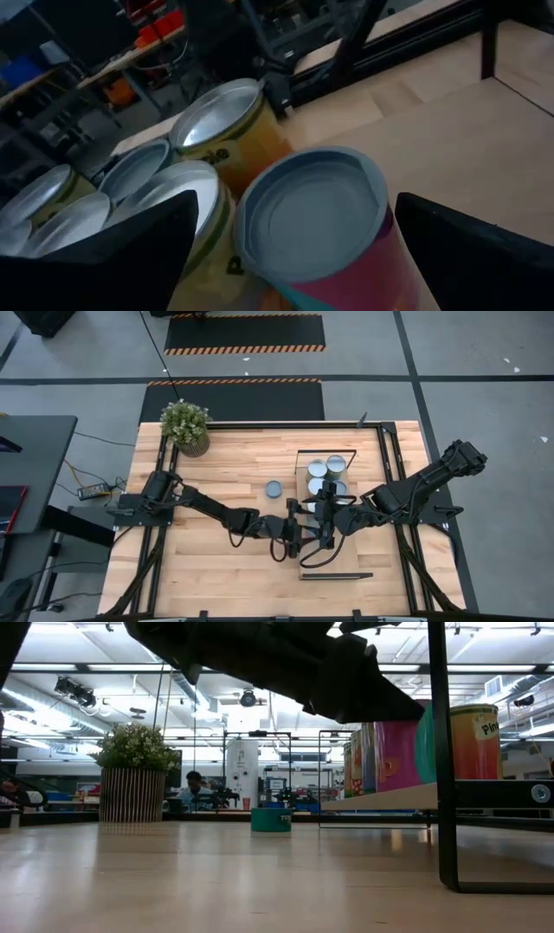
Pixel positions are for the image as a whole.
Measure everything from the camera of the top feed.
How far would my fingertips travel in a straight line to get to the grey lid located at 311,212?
0.4 cm
